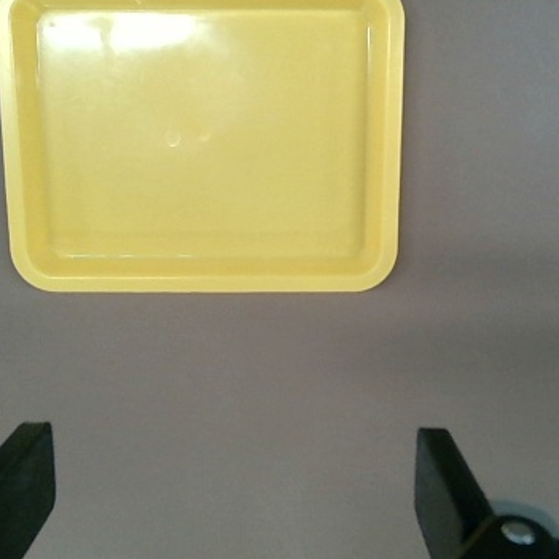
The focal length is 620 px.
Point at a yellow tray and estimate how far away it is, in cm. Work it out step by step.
Location: (198, 131)
Opposite edges: (2, 132), (400, 132)
Size in the image = 400 - 2 = 398 px
Real size: about 33.2 cm
Depth = focal length * real size / size in the image = 620 * 33.2 / 398 = 51.7 cm
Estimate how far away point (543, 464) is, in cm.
58.9
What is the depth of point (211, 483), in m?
0.591
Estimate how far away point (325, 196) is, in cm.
55.0
